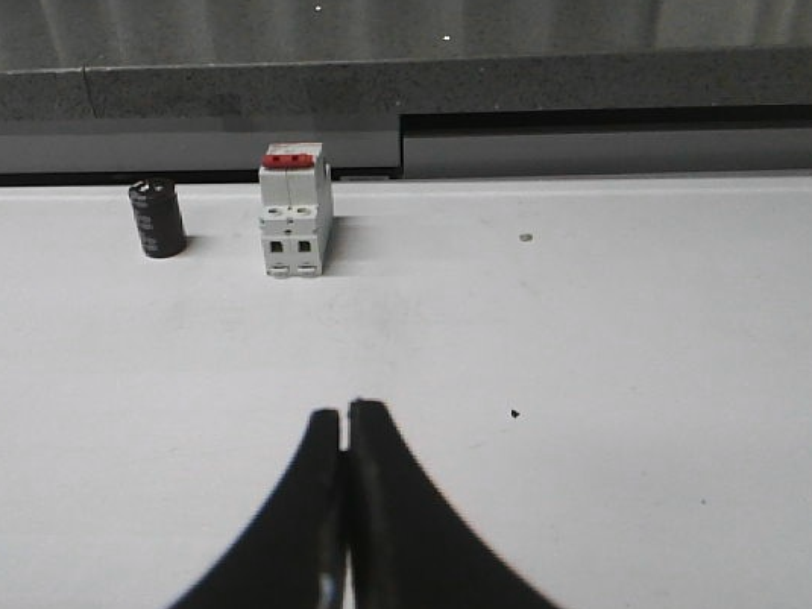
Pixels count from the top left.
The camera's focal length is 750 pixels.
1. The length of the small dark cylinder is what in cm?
5.2
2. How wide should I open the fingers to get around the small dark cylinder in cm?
2.8
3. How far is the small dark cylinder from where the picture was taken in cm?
47.9
